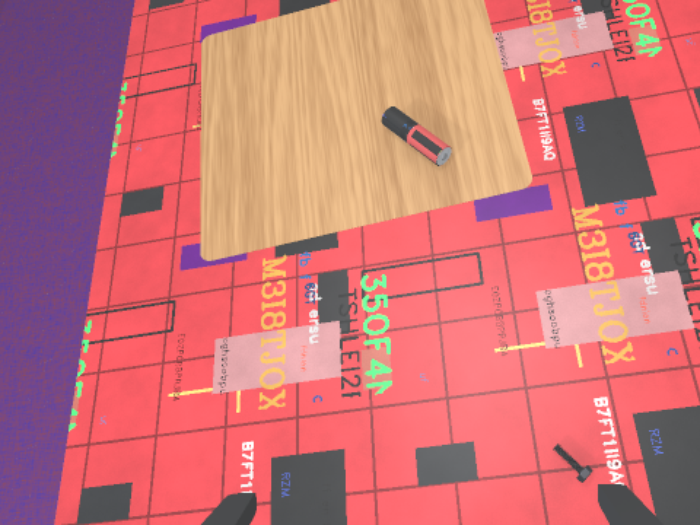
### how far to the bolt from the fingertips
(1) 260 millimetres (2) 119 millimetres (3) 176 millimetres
(1) 260 millimetres

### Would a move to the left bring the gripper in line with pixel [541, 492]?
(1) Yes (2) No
(2) No

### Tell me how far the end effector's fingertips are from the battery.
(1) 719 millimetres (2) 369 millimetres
(2) 369 millimetres

